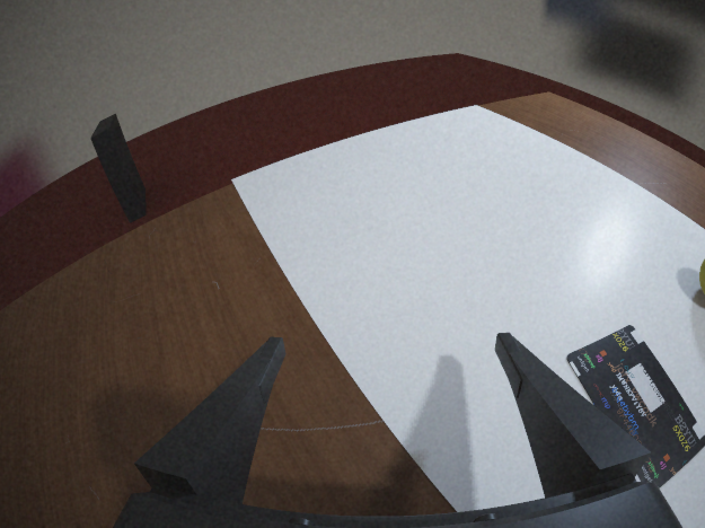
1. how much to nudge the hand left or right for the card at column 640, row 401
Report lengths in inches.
5 to the right
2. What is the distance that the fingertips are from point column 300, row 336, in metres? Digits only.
0.06
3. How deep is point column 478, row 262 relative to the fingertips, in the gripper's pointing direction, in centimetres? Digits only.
8
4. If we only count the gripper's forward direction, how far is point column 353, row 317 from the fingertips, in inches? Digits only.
2
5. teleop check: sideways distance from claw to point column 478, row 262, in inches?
2 to the right
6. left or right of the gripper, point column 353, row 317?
left
